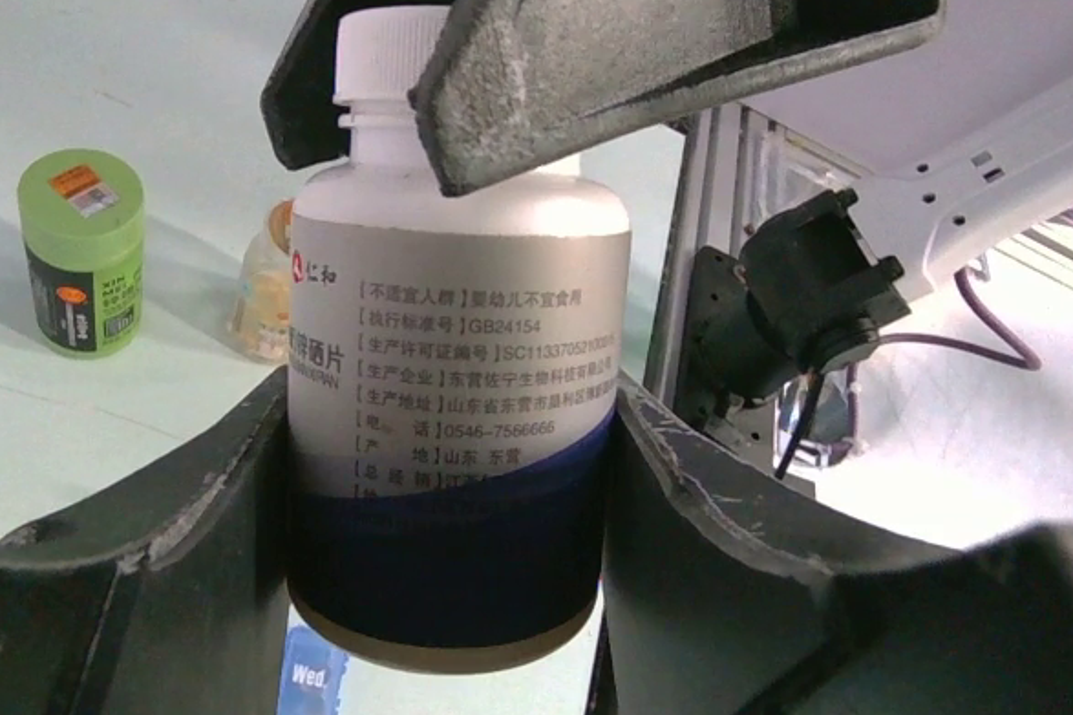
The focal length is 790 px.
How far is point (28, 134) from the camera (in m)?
0.462
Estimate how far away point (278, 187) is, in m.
0.504
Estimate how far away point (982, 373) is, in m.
0.647
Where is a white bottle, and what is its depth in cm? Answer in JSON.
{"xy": [457, 291], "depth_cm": 10.4}
